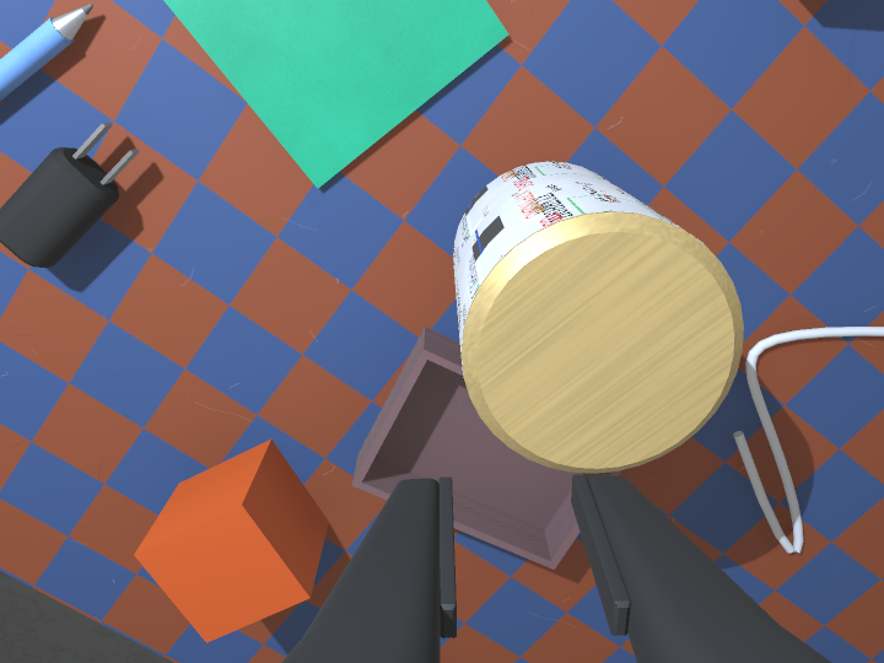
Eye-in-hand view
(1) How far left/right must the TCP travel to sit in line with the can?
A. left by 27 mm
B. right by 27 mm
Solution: B. right by 27 mm
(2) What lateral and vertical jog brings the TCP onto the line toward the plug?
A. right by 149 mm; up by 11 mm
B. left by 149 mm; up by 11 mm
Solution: B. left by 149 mm; up by 11 mm
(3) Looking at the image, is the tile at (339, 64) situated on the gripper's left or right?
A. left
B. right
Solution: A. left
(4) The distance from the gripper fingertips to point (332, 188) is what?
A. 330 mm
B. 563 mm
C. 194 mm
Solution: C. 194 mm
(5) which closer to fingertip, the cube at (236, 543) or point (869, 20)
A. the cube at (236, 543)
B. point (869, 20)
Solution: A. the cube at (236, 543)
